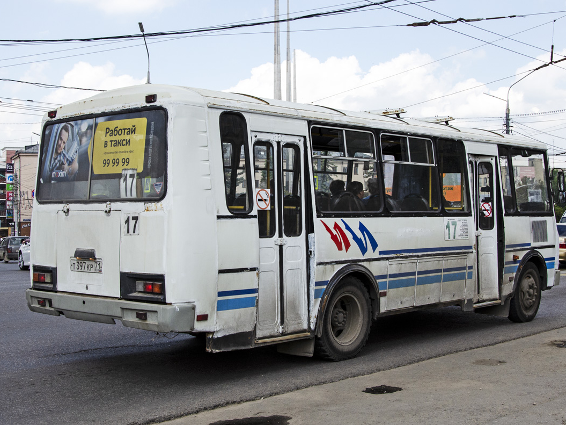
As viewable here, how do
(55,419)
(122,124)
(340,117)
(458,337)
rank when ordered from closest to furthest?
(55,419)
(122,124)
(340,117)
(458,337)

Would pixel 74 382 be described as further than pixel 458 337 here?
No

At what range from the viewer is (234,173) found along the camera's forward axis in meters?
6.20

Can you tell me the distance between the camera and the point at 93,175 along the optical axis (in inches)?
252

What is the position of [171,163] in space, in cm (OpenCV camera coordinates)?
(-103, -46, 578)

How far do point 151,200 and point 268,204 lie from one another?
1284 millimetres

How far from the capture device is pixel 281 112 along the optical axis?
6806mm

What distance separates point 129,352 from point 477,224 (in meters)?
5.35

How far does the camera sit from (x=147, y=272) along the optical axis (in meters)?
5.79

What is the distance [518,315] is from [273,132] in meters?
5.79

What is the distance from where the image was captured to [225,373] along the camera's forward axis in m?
6.73

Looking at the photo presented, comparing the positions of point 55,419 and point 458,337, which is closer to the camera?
point 55,419

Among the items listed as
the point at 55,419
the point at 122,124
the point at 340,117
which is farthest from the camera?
the point at 340,117

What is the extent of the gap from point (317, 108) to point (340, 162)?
0.73 m

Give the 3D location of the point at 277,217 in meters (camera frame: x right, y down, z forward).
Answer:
(-0.06, 0.05, 6.60)

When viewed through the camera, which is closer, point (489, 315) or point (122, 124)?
point (122, 124)

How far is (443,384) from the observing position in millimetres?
6190

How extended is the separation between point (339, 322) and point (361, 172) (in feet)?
6.08

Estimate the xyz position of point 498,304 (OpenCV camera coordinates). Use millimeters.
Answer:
(3359, 1432, 9596)

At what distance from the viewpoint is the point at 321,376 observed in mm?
6596

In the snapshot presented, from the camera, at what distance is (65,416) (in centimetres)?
519

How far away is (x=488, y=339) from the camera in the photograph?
8.81 m

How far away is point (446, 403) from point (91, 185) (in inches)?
161
